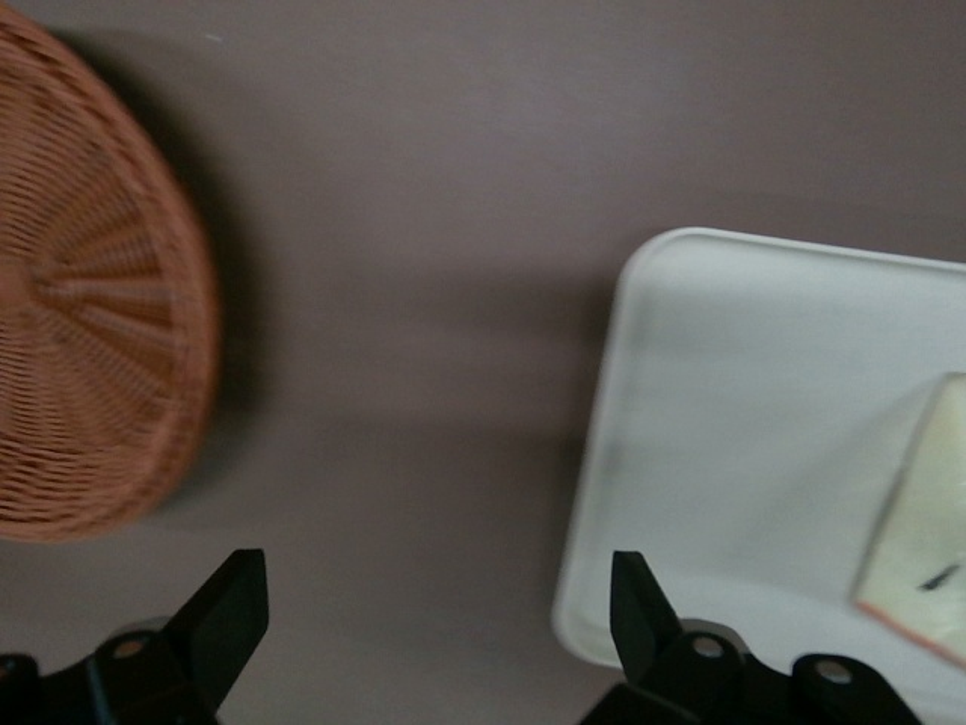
Q1. Looking down the gripper's axis, how far ahead of the tips is the reddish-brown wicker basket at pixel (109, 310) in centimeters? Number only.
A1. 18.7

Q2. Relative to the gripper, is the reddish-brown wicker basket at pixel (109, 310) on the left? Yes or no?
A2. yes

